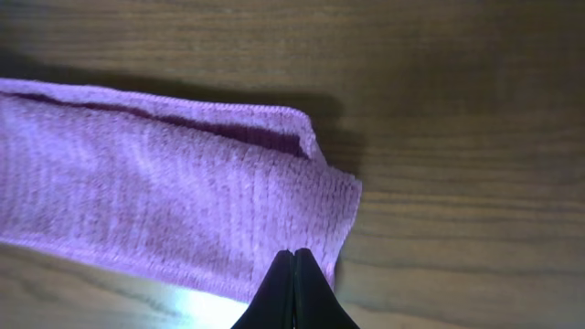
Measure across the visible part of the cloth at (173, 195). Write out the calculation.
Real size ≈ 10.4 cm
Opposite edges: (164, 280), (184, 99)
Apparent size = √((184 − 164)² + (280 − 99)²) = 182 px
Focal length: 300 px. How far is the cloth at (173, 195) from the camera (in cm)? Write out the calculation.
Distance = focal length × real size ÷ apparent size = 300 × 10.4 ÷ 182 = 17.1 cm
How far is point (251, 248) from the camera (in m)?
0.160
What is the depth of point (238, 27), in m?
0.171
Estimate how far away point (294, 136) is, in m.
0.160
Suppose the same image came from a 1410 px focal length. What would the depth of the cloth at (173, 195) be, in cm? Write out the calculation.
Distance = focal length × real size ÷ apparent size = 1410 × 10.4 ÷ 182 = 80.6 cm
